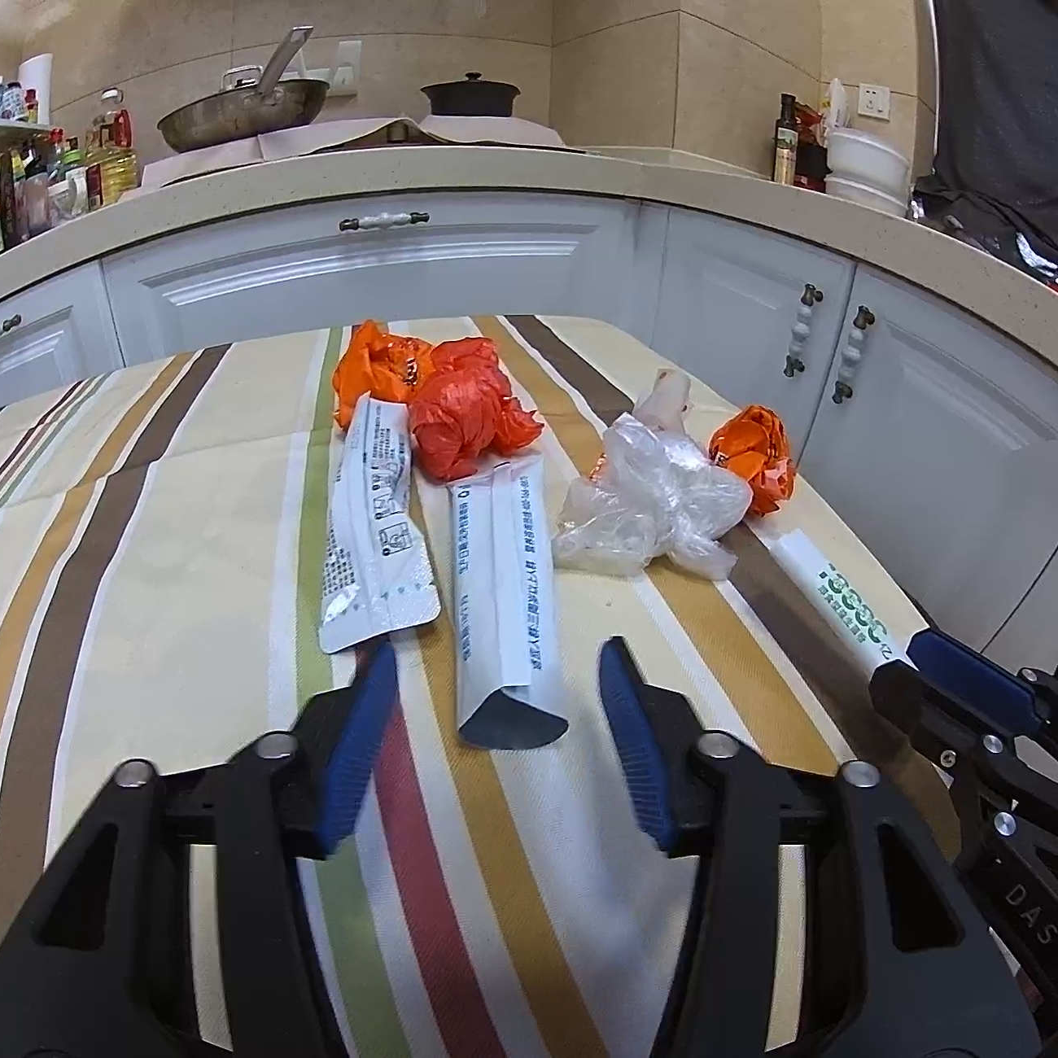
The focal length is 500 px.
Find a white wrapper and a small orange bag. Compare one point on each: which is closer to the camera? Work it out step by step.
White wrapper: pixel (504, 604), depth ≈ 13.3 cm
Small orange bag: pixel (753, 446), depth ≈ 20.3 cm
Comparison: 13.3 < 20.3
Answer: white wrapper
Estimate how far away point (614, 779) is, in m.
0.122
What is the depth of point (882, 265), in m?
0.341
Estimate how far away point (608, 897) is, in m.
0.096
